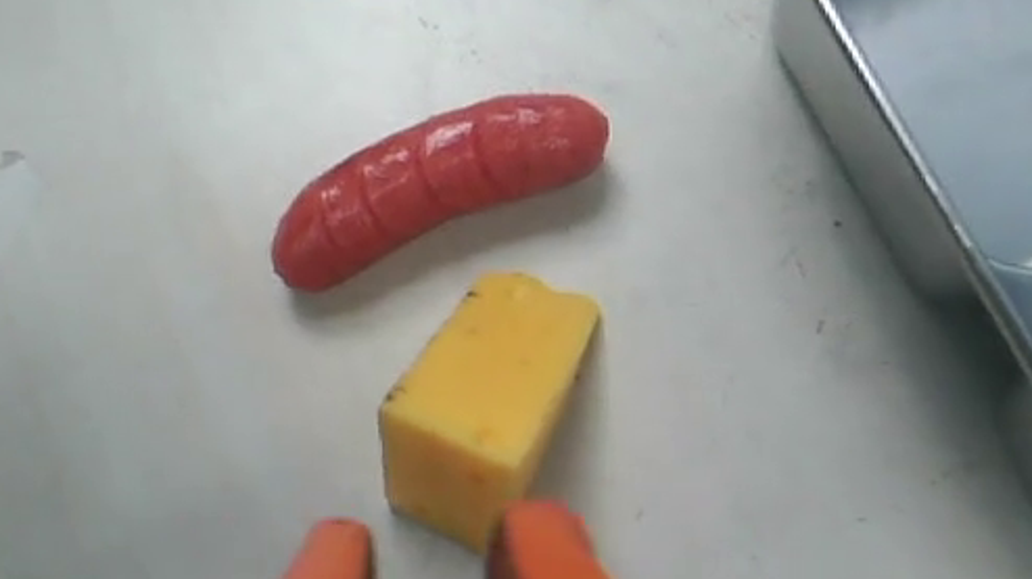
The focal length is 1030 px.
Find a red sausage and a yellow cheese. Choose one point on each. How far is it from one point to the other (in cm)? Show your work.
Red sausage: at (439, 187), depth ≈ 27.5 cm
Yellow cheese: at (489, 406), depth ≈ 23.2 cm
Gap across the image ≈ 5.6 cm
Depth gap = 27.5 − 23.2 = 4.3 cm
Straight-line distance = √(gap across the image² + depth gap²) = √(5.6² + 4.3²) = 7.1 cm
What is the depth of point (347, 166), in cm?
28.1
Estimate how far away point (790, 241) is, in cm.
27.5
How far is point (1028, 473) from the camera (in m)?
0.24
